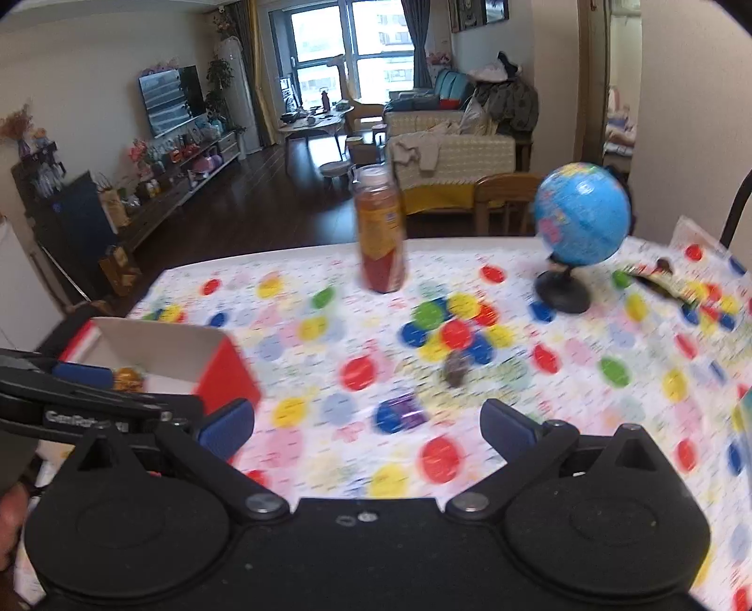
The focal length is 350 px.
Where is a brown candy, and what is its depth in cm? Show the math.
Location: (456, 367)
Opposite edges: (449, 387), (461, 350)
Apparent span = √((461 − 449)² + (387 − 350)²) = 39 px
True span ≈ 4.5 cm
Distance = focal length × true span / apparent span = 350 × 4.5 / 39 = 40.4 cm
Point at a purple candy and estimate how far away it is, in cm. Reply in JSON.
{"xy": [407, 411], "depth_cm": 37.6}
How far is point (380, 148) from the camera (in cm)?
285.0
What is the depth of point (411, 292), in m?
0.527
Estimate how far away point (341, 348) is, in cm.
45.7
